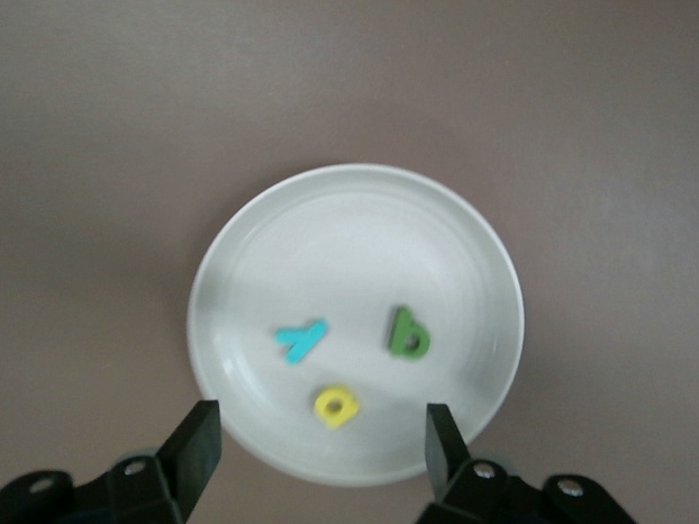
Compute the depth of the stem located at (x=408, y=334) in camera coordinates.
About 277mm.
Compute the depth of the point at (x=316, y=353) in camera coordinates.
About 282mm.
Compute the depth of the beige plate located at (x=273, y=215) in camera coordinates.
About 255mm.
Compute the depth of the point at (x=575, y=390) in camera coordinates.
About 293mm.
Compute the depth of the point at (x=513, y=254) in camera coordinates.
About 276mm.
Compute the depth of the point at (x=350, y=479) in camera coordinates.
About 279mm.
